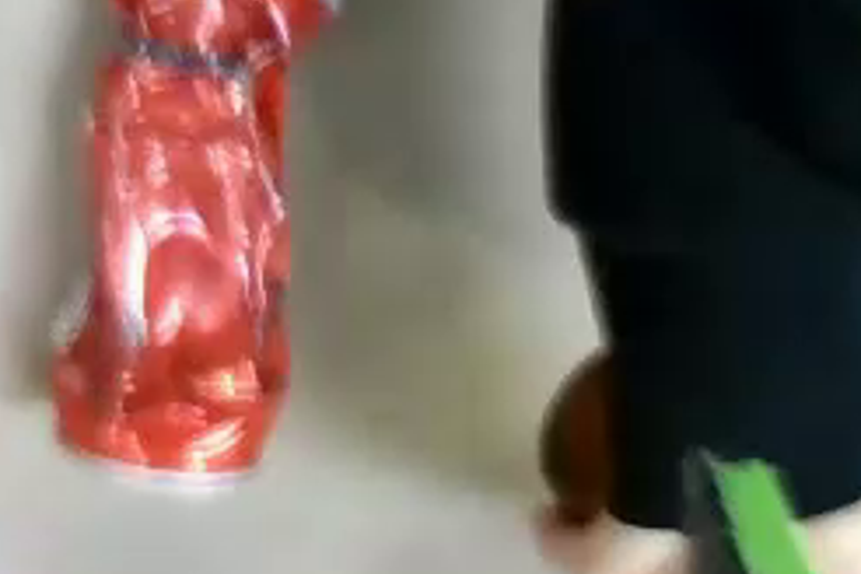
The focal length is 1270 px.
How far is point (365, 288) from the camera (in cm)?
37.4
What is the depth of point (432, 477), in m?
0.42
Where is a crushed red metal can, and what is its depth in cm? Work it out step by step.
Location: (169, 379)
Edge pixels: (93, 184), (284, 211)
Size in pixels = √((284 − 93)² + (211 − 184)²) = 193 px
Physical size ≈ 4.5 cm
Distance = focal length × physical size / size in pixels = 1270 × 4.5 / 193 = 29.6 cm
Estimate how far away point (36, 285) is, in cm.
30.3
